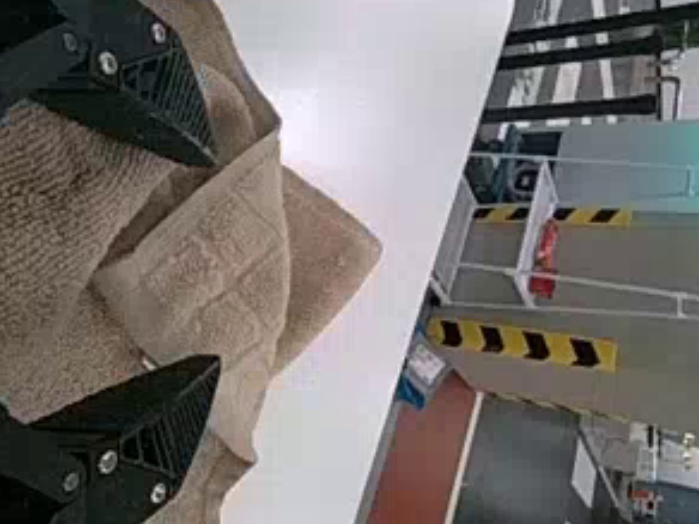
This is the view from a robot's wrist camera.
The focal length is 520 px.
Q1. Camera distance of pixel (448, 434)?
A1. about 2.63 metres

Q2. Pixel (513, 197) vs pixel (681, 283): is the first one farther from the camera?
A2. yes

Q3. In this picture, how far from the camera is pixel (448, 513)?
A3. about 2.68 metres

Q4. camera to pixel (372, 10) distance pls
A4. about 0.41 metres

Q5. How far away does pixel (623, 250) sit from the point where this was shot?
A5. about 2.02 metres

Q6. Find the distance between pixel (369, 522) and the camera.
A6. about 2.03 metres

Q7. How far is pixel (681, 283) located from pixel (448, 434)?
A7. about 1.35 metres

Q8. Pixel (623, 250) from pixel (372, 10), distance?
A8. about 1.96 metres

